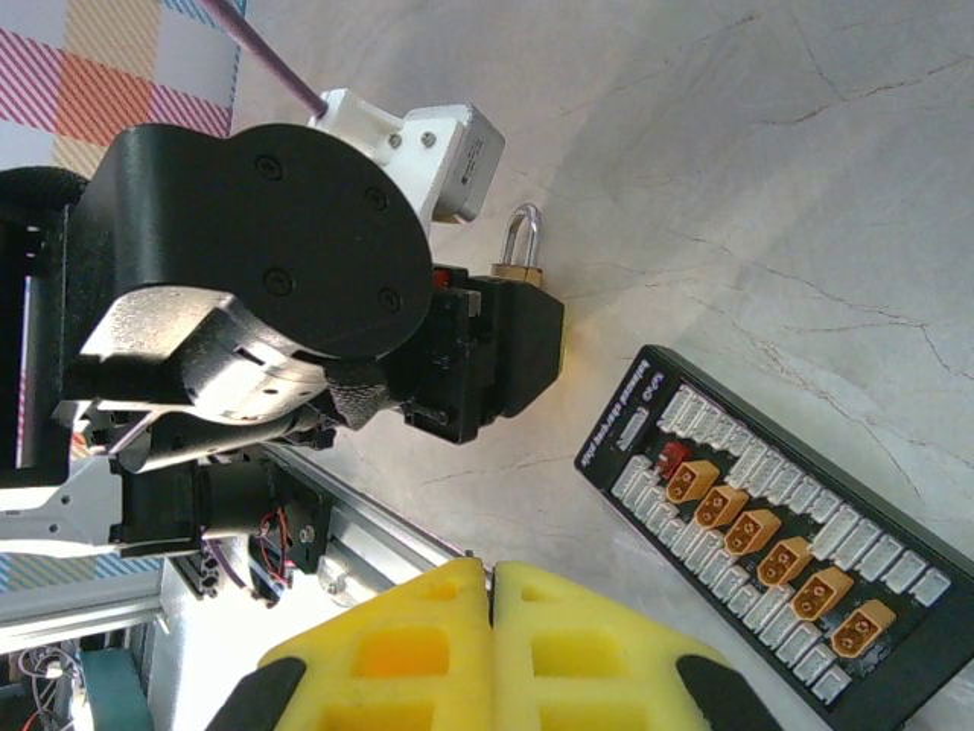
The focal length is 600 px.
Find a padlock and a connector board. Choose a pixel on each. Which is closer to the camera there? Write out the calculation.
Padlock: at (525, 213), depth ≈ 33.1 cm
Connector board: at (846, 594), depth ≈ 19.3 cm
Depths: 19.3 < 33.1
Closer to the camera: connector board
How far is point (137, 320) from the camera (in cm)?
11.5
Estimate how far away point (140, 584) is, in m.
0.773
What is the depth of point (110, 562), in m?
0.759
